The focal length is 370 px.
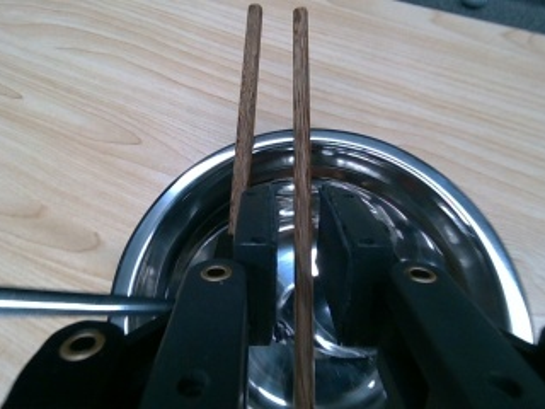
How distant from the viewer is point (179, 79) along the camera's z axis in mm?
243

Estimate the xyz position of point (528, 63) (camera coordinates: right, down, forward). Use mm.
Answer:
(158, -87, 229)

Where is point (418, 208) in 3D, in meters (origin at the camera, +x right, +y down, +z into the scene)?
(0.057, 0.002, 0.145)

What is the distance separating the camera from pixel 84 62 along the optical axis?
0.841 ft

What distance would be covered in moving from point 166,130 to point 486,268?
18.1cm

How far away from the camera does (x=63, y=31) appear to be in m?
0.273

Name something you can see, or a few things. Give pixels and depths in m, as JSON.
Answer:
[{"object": "table", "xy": [34, 128], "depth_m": 0.232}, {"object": "spoon handle", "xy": [24, 299], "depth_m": 0.111}, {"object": "steel bowl", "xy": [418, 183], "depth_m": 0.141}]

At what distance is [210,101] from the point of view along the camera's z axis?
232mm

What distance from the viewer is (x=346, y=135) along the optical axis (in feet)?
0.496

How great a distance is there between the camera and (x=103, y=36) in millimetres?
267

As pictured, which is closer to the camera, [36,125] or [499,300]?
[499,300]

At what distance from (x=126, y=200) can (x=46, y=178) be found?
0.055 m

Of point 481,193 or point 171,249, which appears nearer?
point 171,249

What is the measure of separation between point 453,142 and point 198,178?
146 mm

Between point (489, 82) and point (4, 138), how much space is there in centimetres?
30.3

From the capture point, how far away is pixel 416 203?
0.145m

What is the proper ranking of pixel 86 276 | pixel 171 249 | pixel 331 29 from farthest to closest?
pixel 331 29 → pixel 86 276 → pixel 171 249

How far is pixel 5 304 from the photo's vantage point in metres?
0.109
